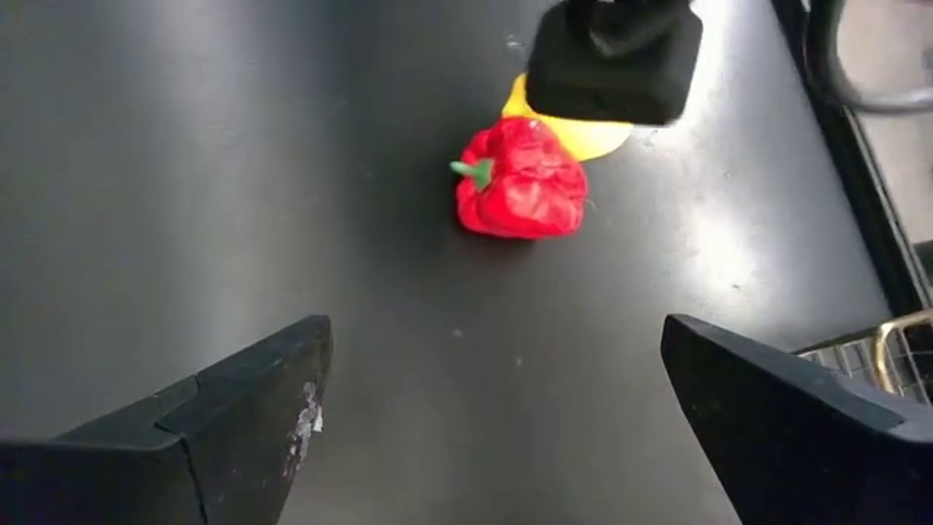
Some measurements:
To bring the tool in line with the red pepper, nudge it right.
Measured from the camera, the red pepper is 26.3 centimeters away.
